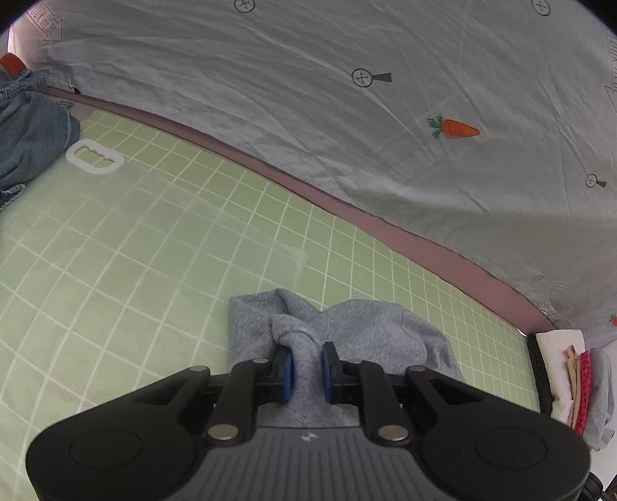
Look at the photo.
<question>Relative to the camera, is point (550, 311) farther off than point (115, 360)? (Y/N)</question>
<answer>Y.</answer>
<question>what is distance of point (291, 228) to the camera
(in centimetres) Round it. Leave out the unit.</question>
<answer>39</answer>
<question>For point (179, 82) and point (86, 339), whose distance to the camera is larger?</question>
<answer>point (179, 82)</answer>
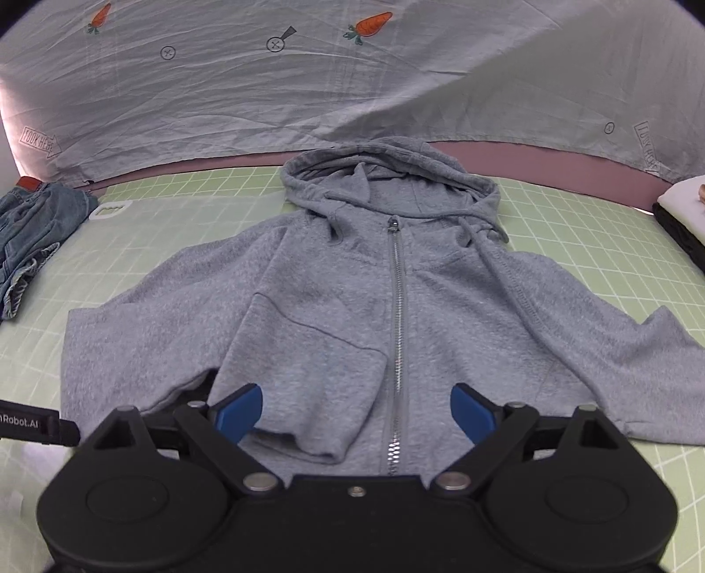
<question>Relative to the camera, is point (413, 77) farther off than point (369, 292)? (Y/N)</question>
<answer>Y.</answer>
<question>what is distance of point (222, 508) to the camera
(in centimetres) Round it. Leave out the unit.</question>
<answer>5</answer>
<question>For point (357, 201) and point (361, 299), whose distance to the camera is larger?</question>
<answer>point (357, 201)</answer>
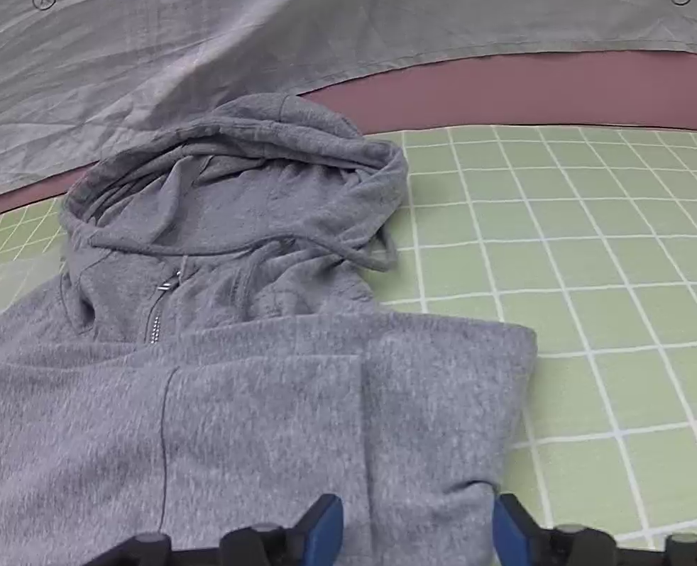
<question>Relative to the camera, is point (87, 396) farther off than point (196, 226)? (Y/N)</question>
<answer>N.</answer>
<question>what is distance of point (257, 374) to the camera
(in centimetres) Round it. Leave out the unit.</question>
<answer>20</answer>
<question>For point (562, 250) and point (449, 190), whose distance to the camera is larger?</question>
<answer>point (449, 190)</answer>
